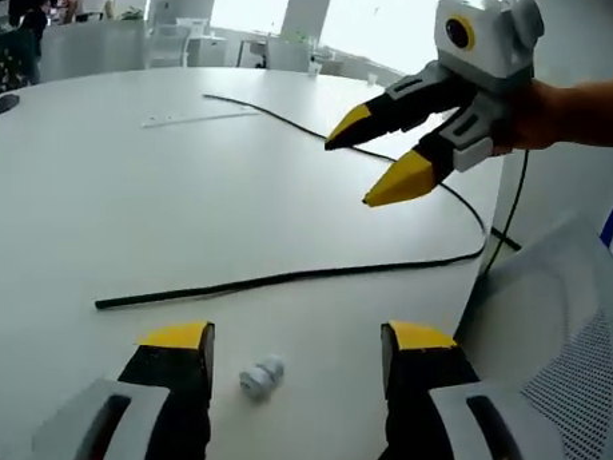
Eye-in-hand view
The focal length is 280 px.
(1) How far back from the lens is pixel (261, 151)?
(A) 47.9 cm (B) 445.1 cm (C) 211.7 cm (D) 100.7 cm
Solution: (A)
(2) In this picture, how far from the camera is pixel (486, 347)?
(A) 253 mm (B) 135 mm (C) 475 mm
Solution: (A)
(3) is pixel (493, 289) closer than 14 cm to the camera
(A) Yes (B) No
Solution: (B)
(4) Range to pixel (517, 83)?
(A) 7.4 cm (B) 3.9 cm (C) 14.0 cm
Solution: (C)
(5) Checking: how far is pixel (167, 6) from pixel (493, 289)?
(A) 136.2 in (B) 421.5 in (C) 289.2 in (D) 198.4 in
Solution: (C)
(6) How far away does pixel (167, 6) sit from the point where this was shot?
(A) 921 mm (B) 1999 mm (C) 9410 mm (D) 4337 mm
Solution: (D)
